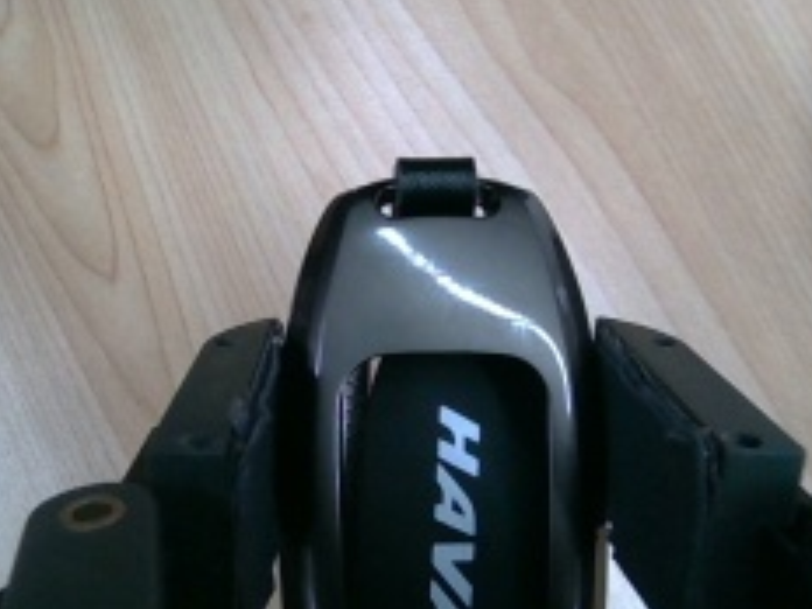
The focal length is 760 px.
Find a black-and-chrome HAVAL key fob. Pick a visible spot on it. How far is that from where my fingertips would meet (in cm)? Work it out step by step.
Where the fingertips would meet: at (433, 379), depth: about 11.2 cm
Black-and-chrome HAVAL key fob: at (442, 568), depth: about 8.2 cm
Ahead = object depth - fingertip depth = 8.2 - 11.2 = -3.0 cm
Right of the fingertips: about -0.1 cm
Down from the fingertips: about 1.9 cm
Straight-line distance = sqrt(ahead^2 + right^2 + down^2) = sqrt((-3.0)^2 + (-0.1)^2 + 1.9^2) = 3.6 cm
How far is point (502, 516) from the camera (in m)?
0.082
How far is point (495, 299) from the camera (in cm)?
8.3
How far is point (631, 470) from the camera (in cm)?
8.1
